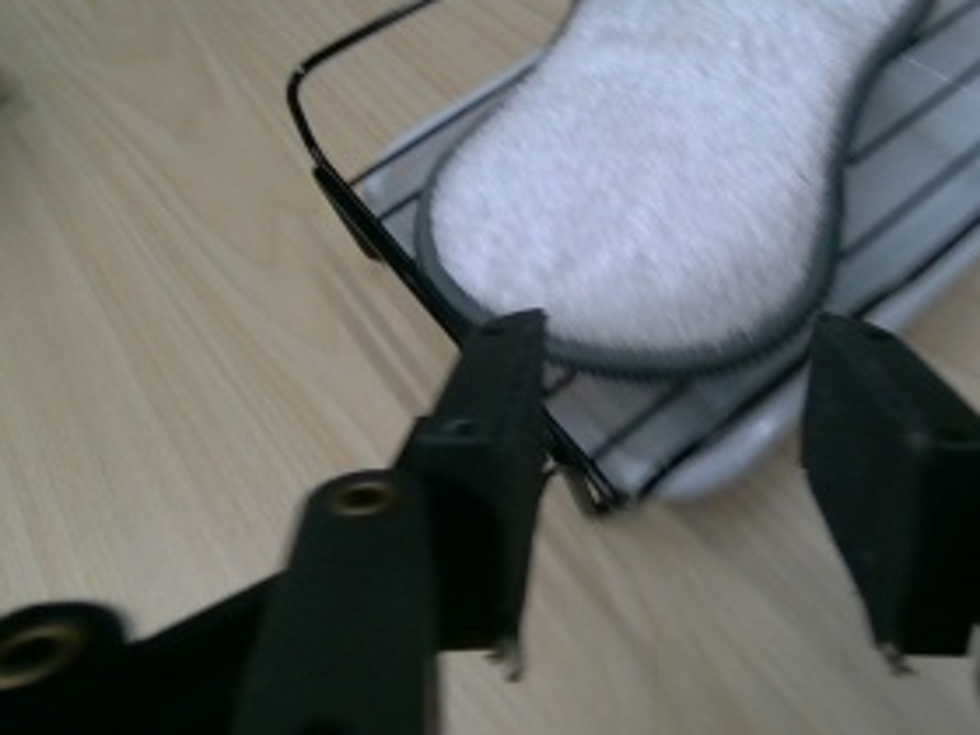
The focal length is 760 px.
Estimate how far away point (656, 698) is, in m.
0.158
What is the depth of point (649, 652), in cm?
16.3
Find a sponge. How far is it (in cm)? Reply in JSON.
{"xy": [635, 201], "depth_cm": 16.4}
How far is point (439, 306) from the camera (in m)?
0.167
